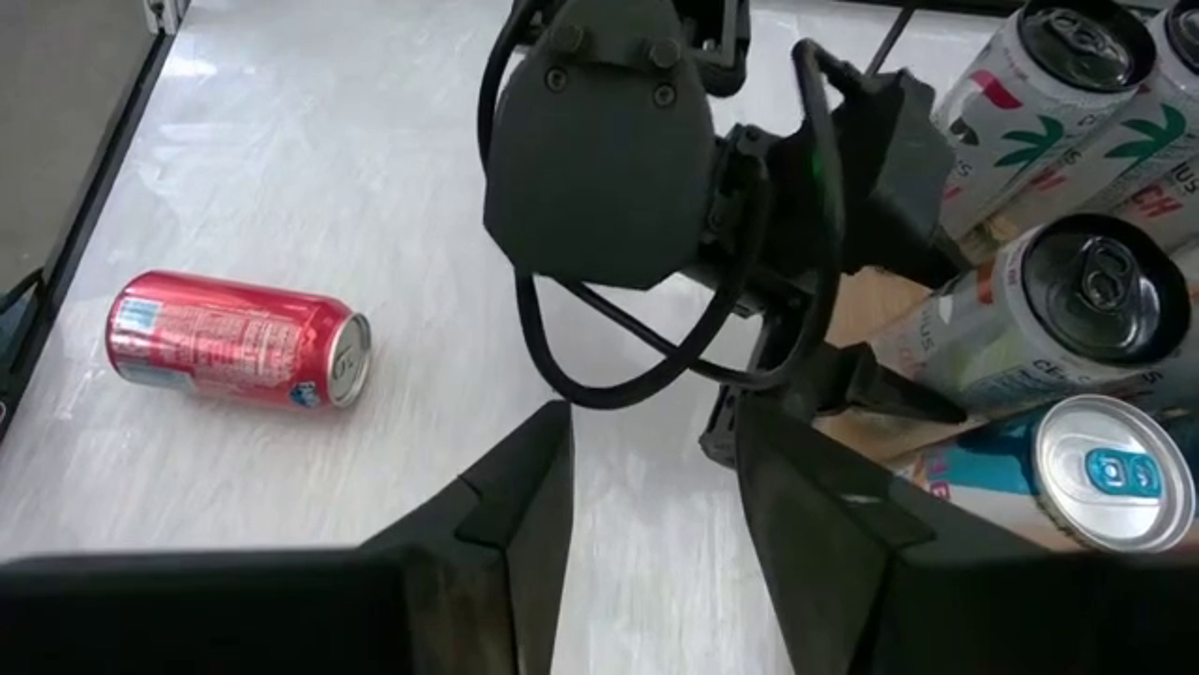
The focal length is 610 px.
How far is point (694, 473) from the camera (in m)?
0.38
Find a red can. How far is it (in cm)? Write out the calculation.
Position in the image: (207, 336)
Edge pixels: (229, 396), (247, 285)
Span in the image = √((247 - 229)² + (396 - 285)²) = 112 px
Physical span ≈ 6.0 cm
Depth = focal length · physical span / span in the image = 610 · 6.0 / 112 = 32.7 cm
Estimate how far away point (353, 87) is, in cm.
45.9
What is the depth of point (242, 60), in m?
0.46
